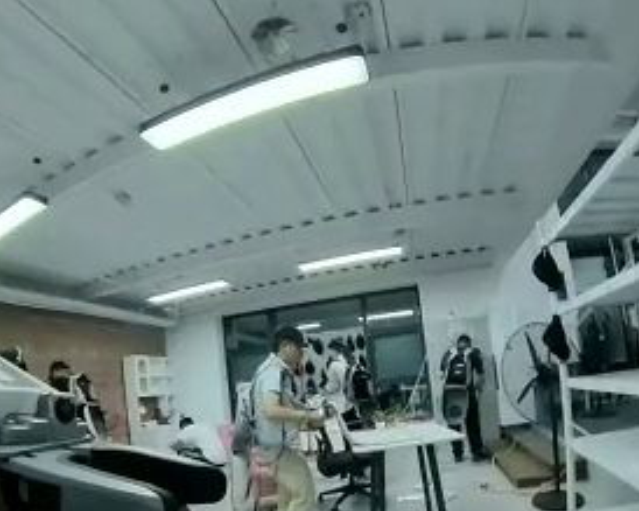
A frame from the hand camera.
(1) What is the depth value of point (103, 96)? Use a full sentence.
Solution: Seen from the camera, point (103, 96) lies at a depth of 198 cm.
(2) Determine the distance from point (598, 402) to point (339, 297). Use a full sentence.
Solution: The straight-line distance between point (598, 402) and point (339, 297) is 415 cm.
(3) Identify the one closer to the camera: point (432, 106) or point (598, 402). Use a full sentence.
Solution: Checking point (432, 106) against point (598, 402), the one with less depth is point (432, 106).
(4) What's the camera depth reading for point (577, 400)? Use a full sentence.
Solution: Point (577, 400) appears at a camera distance of 388 cm.
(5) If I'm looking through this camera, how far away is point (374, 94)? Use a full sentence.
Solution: The camera is separated from point (374, 94) by 226 cm.
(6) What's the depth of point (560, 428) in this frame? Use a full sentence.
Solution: From where the picture was taken, point (560, 428) is about 325 cm away.
